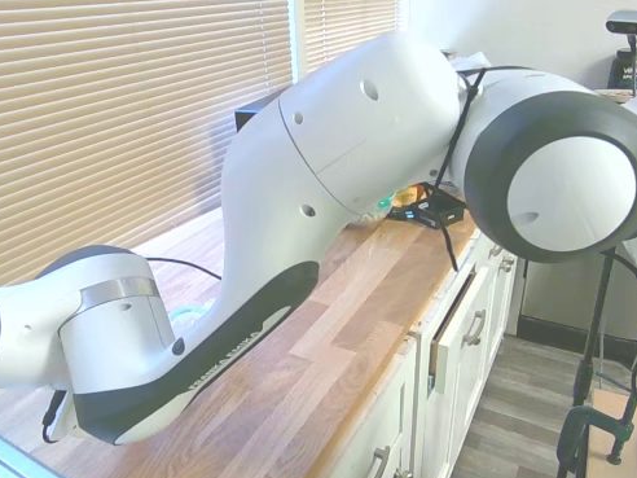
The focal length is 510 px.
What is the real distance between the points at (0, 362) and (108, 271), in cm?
11.0
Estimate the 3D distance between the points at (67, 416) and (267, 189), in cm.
40.0
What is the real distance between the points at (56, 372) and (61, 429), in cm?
13.4
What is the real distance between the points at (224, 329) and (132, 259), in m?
0.148
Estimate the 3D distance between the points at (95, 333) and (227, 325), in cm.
13.5
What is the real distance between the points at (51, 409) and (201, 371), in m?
0.265
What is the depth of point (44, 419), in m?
0.557
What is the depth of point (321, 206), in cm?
35.4
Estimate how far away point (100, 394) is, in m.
0.424
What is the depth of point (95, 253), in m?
0.472
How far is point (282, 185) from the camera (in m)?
0.348
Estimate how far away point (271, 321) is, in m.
0.400
